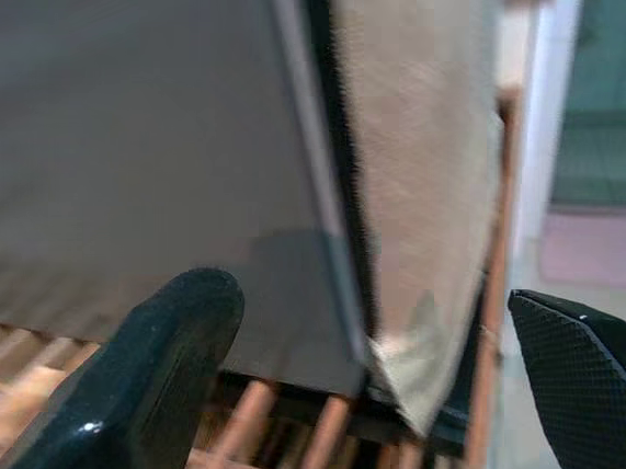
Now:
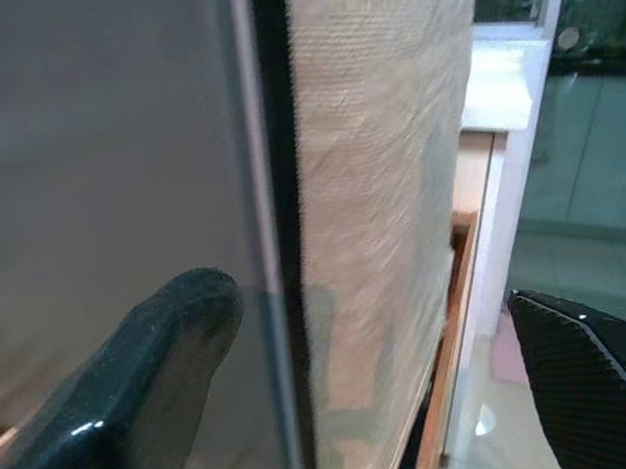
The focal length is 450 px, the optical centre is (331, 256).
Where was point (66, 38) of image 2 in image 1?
out of view
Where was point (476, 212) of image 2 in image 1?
[521, 86]
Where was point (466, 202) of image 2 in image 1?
[510, 75]
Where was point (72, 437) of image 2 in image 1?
on the gripper
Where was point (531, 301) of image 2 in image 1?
on the gripper
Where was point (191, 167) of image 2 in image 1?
out of view
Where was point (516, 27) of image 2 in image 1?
out of view
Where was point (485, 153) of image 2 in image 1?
[530, 12]
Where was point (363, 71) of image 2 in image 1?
out of view
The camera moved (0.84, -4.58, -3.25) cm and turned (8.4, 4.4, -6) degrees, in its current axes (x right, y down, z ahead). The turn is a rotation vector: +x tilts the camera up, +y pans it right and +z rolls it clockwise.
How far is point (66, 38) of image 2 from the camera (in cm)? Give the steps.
Same point in image 1: out of view, so can't triangulate
Depth ~ 14.5 cm
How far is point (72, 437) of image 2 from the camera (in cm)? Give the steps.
Same point in image 1: it moves with the camera, so can't triangulate
Depth ~ 5.4 cm
